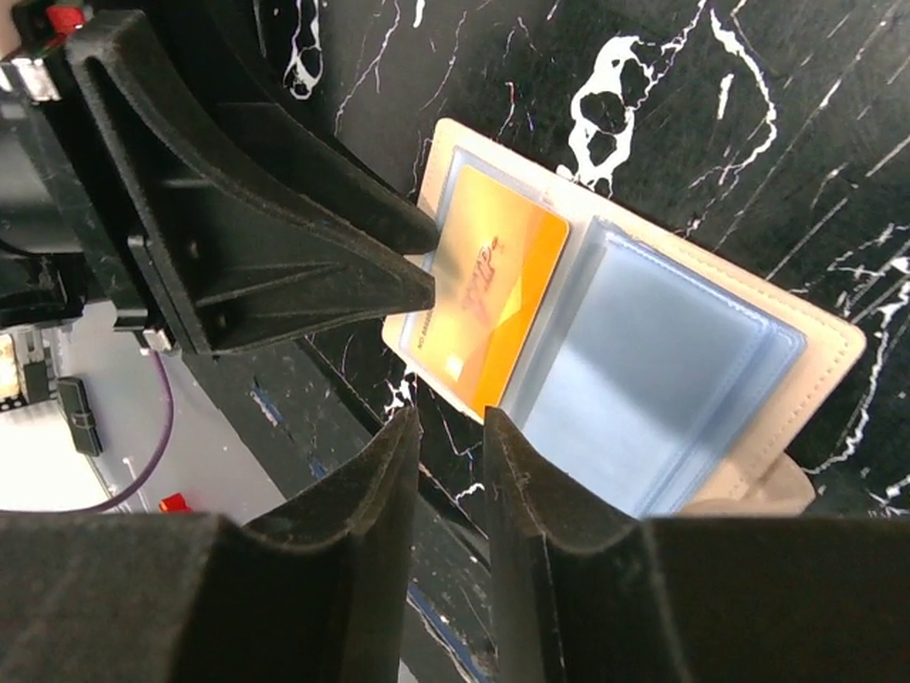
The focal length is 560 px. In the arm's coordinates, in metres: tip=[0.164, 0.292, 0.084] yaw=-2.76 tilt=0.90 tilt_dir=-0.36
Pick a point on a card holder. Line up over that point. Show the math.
Card holder: at (656, 363)
Going straight down, the gripper lands at: (571, 366)
Gap right in the picture ≈ 0.030 m
Gap up in the picture ≈ 0.008 m
Picture right, in the arm's axes = (cos(yaw), sin(yaw)) = (cos(-2.76), sin(-2.76)) = (-0.928, -0.372)
Picture up, in the arm's axes = (-sin(yaw), cos(yaw)) = (0.372, -0.928)
Move = gap right × picture right + gap up × picture up = 0.030 × (-0.928, -0.372) + 0.008 × (0.372, -0.928) = (-0.025, -0.019) m
New position = tip + move = (0.164, 0.292) + (-0.025, -0.019) = (0.139, 0.273) m
Length of the move = √((-0.025)² + (-0.019)²) = 0.031 m
Lined up to begin with (within 0.02 m)? 0.031 ≥ 0.02, so no
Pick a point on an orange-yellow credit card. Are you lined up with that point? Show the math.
Orange-yellow credit card: at (501, 245)
Going straight down, the gripper lands at: (571, 366)
Gap right in the picture ≈ -0.032 m
Gap up in the picture ≈ 0.039 m
Picture right, in the arm's axes = (cos(yaw), sin(yaw)) = (cos(-2.76), sin(-2.76)) = (-0.928, -0.372)
Picture up, in the arm's axes = (-sin(yaw), cos(yaw)) = (0.372, -0.928)
Move = gap right × picture right + gap up × picture up = -0.032 × (-0.928, -0.372) + 0.039 × (0.372, -0.928) = (0.044, -0.024) m
New position = tip + move = (0.164, 0.292) + (0.044, -0.024) = (0.208, 0.268) m
Length of the move = √(0.044² + (-0.024)²) = 0.050 m
Lined up (within 0.02 m)? 0.050 ≥ 0.02, so no
